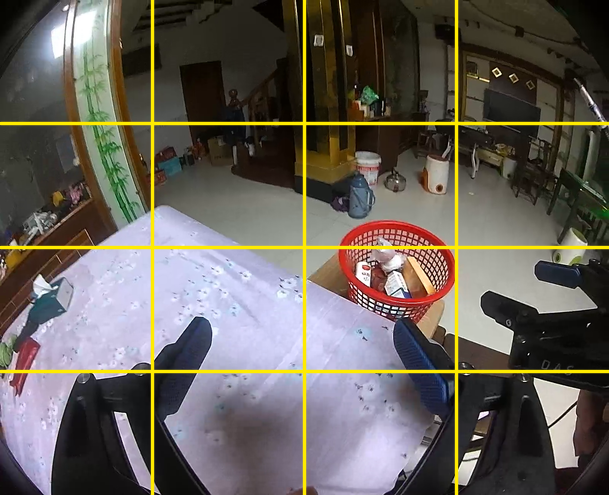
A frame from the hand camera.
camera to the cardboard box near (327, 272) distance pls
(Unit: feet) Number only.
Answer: 2.0
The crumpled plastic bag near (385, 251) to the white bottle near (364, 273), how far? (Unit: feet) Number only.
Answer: 0.2
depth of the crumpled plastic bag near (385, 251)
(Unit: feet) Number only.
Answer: 1.3
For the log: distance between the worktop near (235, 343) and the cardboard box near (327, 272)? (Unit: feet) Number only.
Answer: 1.2
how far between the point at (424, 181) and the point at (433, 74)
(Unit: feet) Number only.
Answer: 10.7
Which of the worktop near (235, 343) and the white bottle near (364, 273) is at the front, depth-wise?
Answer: worktop
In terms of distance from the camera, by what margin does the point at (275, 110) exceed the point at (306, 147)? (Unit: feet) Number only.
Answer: 3.5
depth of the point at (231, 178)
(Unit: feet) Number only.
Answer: 9.9
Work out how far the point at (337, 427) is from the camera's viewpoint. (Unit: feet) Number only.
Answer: 0.7
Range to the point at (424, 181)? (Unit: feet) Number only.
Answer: 7.8
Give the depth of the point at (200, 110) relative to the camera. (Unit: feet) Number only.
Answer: 12.8
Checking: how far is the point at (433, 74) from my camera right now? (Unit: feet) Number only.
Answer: 10.5
